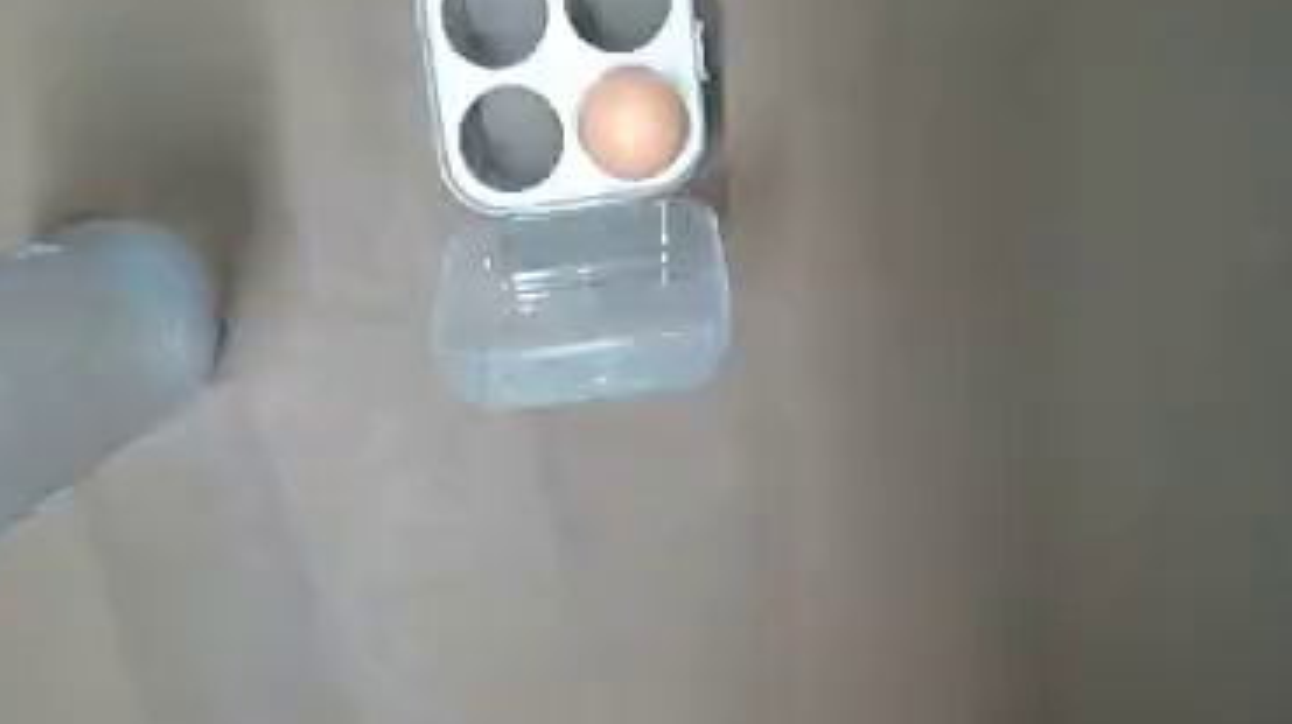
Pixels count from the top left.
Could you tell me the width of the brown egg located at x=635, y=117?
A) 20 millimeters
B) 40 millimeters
B)
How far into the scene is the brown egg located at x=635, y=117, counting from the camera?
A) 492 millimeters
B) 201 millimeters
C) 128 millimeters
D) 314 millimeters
A)
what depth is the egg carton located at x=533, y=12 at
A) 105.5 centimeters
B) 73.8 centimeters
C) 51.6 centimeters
C)
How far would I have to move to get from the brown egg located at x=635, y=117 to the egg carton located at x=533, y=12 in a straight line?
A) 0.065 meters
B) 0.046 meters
A)
